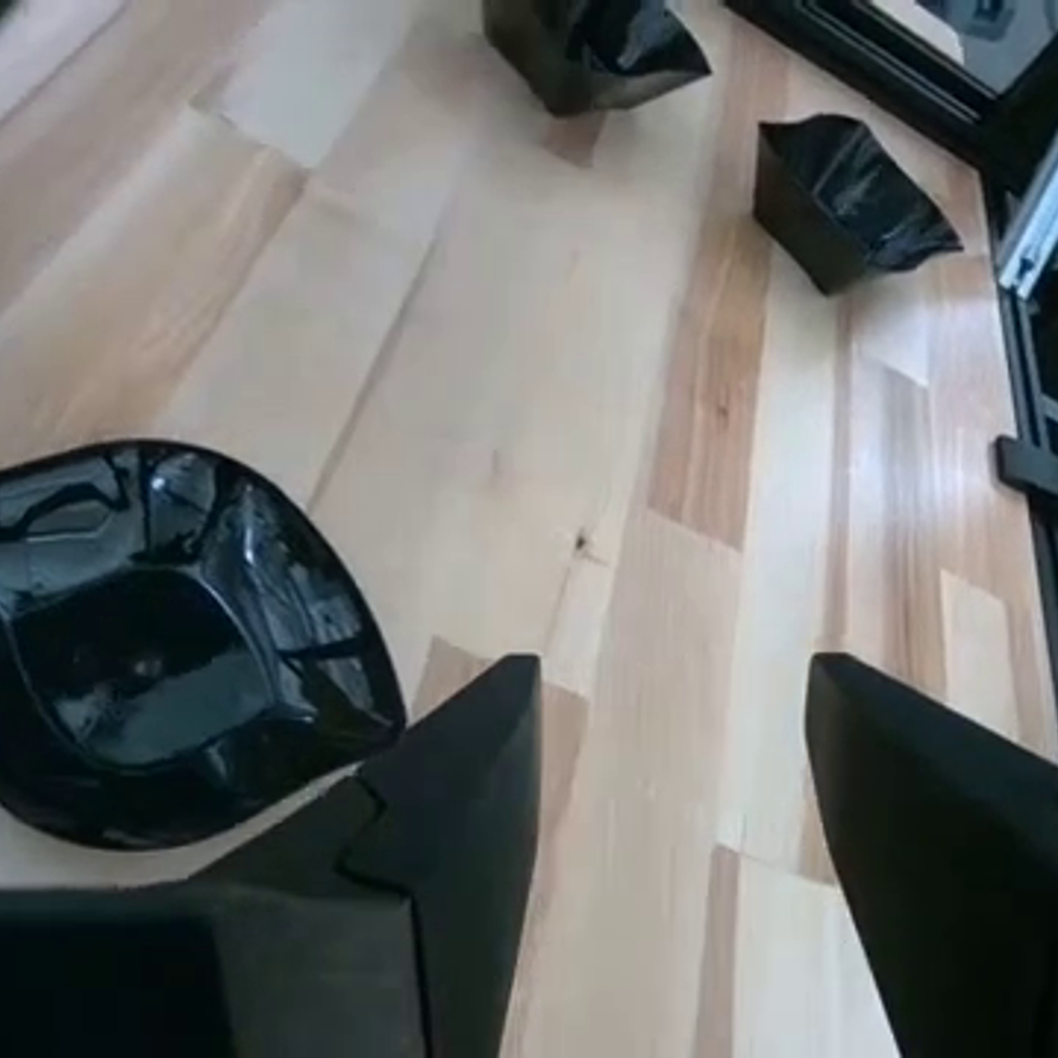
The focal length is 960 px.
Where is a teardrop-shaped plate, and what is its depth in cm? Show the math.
Location: (136, 633)
Opposite edges: (97, 446), (179, 846)
Apparent size = √((179 − 97)² + (846 − 446)²) = 408 px
Physical size ≈ 8.6 cm
Distance from the camera = focal length × physical size / apparent size = 960 × 8.6 / 408 = 20.2 cm
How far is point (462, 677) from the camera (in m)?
0.25
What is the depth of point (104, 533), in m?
0.20
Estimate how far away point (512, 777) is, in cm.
8.5
